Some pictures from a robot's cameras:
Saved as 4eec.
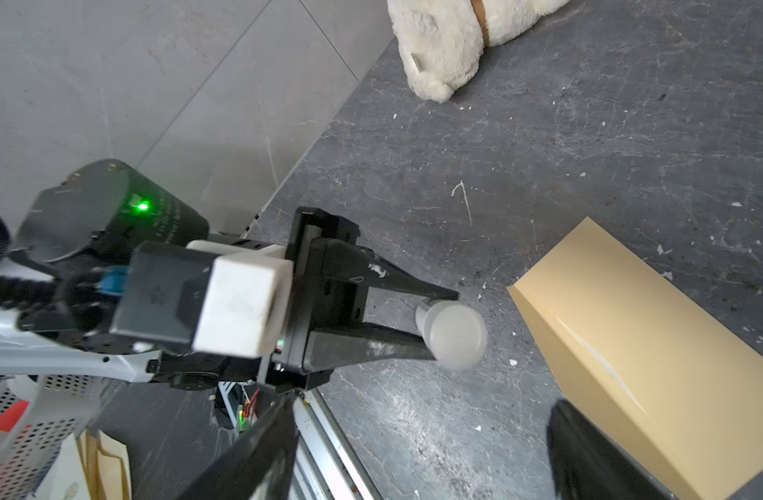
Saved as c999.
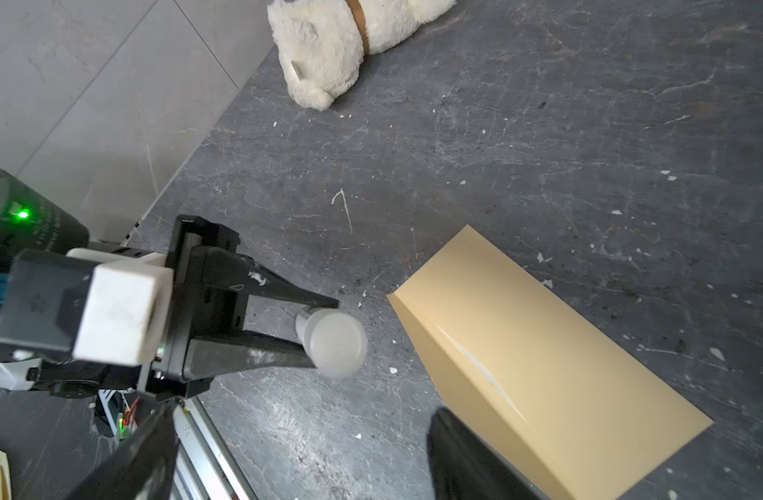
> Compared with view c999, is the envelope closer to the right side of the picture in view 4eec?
yes
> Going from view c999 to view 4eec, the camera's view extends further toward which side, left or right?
left
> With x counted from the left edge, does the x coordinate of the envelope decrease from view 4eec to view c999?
yes
